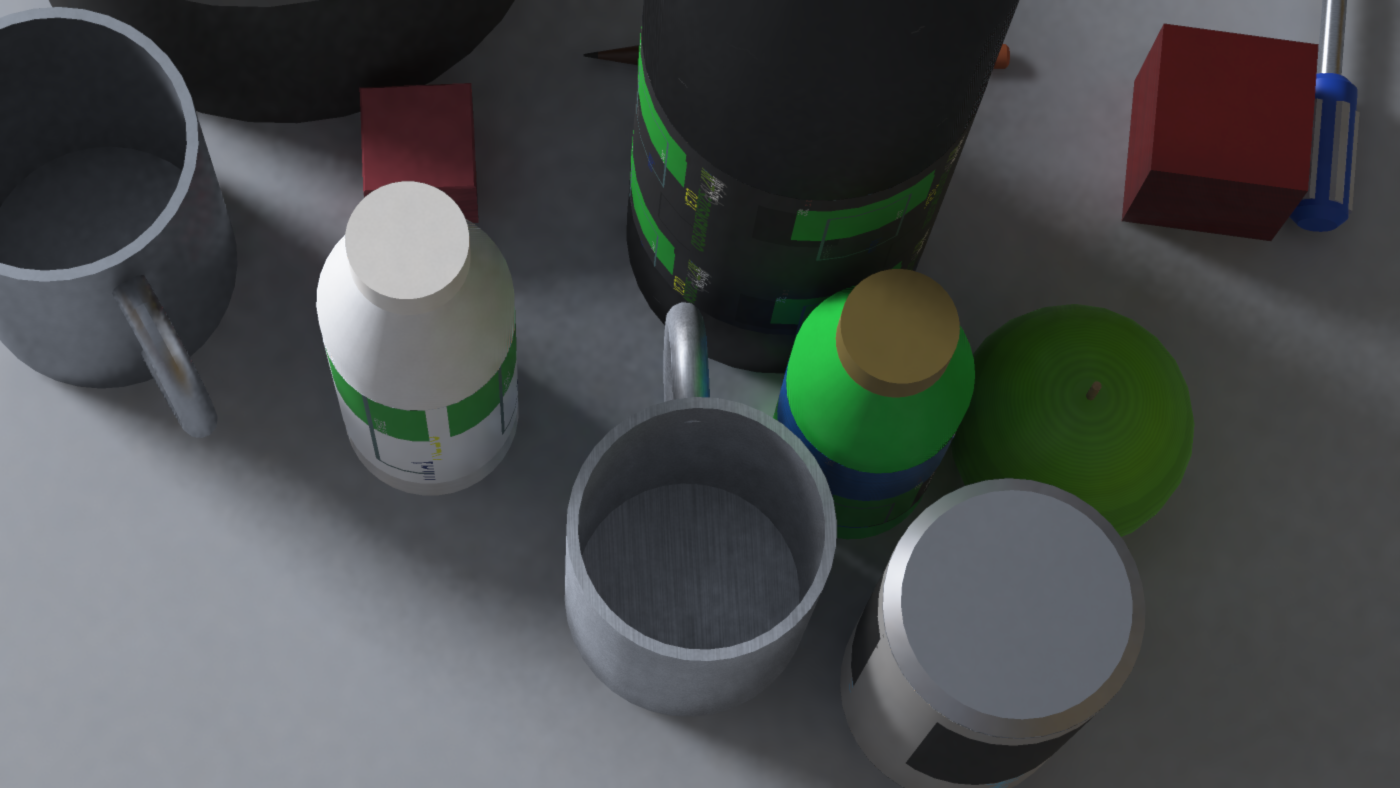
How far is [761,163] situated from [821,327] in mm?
73

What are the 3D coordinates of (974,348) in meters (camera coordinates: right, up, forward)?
(0.081, 0.014, 0.890)

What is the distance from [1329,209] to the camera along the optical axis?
888mm

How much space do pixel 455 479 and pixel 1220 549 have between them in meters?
0.224

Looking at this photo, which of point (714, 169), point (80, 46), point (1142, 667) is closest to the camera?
point (714, 169)

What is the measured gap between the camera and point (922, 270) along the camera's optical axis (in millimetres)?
896

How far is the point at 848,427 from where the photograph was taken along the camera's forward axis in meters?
0.776

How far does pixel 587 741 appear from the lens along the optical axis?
0.853 m

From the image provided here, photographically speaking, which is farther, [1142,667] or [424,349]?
[1142,667]

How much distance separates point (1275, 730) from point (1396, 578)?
59 millimetres

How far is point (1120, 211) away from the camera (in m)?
0.904

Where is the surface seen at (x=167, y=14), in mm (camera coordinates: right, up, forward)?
(-145, 104, 819)

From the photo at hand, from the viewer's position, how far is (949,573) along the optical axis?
0.746m

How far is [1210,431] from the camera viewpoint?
88.7 cm

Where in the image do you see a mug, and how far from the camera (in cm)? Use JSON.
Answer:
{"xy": [695, 543], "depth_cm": 86.6}

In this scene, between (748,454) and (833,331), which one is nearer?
(833,331)

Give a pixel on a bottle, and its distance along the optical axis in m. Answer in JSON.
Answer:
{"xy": [878, 394], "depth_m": 0.758}

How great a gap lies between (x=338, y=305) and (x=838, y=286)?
13.9 centimetres

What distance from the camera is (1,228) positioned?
0.881 meters
